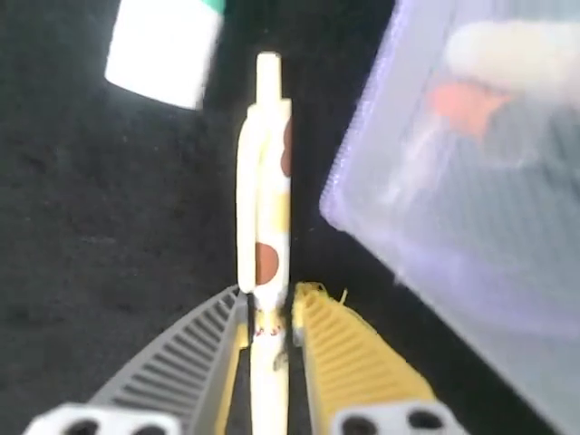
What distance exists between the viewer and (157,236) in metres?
0.139

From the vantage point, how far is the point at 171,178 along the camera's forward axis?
0.434ft

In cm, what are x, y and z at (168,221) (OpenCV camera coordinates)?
(-3.7, 0.3, 13.7)

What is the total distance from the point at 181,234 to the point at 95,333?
5.3 centimetres

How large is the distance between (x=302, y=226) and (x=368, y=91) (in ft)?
0.163

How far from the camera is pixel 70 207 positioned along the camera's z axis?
0.449 feet

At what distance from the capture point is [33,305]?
0.148 m

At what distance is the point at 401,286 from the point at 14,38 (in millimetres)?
151

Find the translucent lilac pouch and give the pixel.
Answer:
[453,200]

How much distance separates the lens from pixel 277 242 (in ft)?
0.395

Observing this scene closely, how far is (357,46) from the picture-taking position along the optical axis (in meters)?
0.127

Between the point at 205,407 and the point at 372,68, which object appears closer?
the point at 205,407

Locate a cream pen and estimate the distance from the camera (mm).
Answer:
(265, 181), 116 mm

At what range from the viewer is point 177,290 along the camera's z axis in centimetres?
14.5

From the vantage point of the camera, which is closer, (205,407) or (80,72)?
(205,407)

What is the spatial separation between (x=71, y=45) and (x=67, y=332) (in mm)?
99

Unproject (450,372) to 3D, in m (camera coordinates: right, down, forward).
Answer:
(0.068, 0.064, 0.166)

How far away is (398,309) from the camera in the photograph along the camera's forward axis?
0.517 ft
